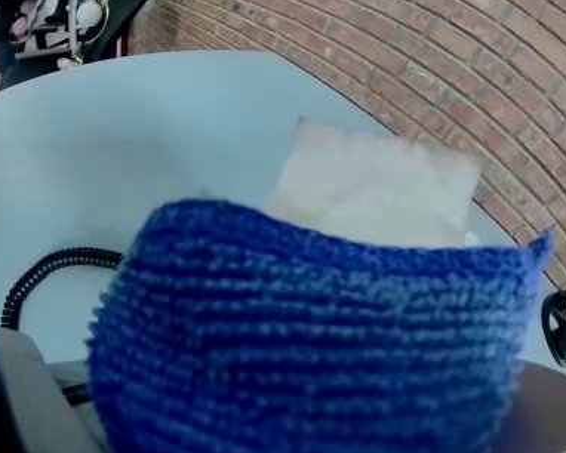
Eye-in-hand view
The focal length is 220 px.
[request] For this image, determine the depth of pixel (187, 67). Report lengths in millimetres.
[reply] 403
[request] From this vantage point, how far off is pixel (188, 142)? Report lengths in millimetres.
[reply] 284
[request] Tell me if pixel (255, 42) is nearer to the camera than 1600 millimetres. (Y/N)
[reply] Y
[request] How far is pixel (168, 37) from where the picture was taken? Report lengths in millimetres.
[reply] 1007
[request] distance camera pixel (520, 184)
Report lengths in millimetres.
[reply] 323
